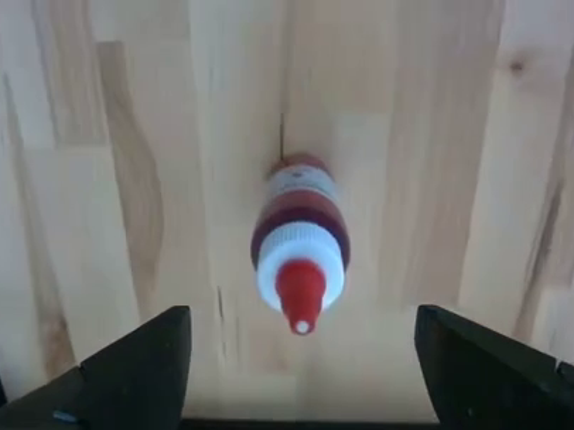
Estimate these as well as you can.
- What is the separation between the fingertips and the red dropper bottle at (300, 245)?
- 3.8 cm.
